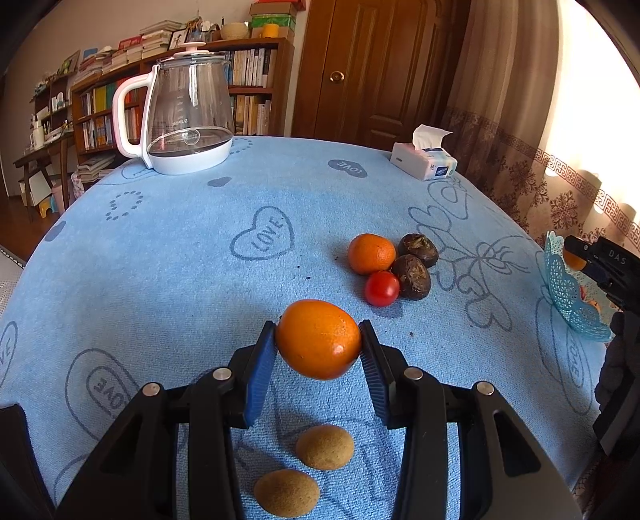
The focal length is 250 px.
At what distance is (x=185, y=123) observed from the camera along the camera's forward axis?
0.278 metres

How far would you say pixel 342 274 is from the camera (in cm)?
20.8

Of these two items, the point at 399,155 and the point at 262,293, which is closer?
the point at 262,293

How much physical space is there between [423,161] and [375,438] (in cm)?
44.2

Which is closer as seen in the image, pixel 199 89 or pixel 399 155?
pixel 199 89

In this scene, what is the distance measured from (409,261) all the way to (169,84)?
0.387 metres

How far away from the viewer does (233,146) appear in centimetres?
40.8

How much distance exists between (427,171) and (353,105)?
998 mm

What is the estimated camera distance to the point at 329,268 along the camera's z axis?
21.0cm

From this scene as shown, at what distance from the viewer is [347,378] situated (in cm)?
13.9

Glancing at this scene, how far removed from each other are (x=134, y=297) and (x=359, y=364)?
17.3 cm

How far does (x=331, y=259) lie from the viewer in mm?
220

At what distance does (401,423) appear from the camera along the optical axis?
0.207 ft

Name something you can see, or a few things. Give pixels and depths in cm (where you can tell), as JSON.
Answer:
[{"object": "tissue box", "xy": [423, 162], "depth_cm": 40.3}, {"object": "basket", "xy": [567, 292]}, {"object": "glass kettle", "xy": [184, 116]}, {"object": "red tomato", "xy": [381, 288], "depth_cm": 17.9}]

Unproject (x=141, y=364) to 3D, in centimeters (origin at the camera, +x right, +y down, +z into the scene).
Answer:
(-11.2, 6.4, 11.7)

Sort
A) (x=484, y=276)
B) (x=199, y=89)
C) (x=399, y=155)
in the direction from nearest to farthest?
1. (x=484, y=276)
2. (x=199, y=89)
3. (x=399, y=155)

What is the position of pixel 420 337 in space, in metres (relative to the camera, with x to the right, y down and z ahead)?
(0.078, 0.055, 0.169)

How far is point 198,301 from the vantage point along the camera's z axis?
0.163m
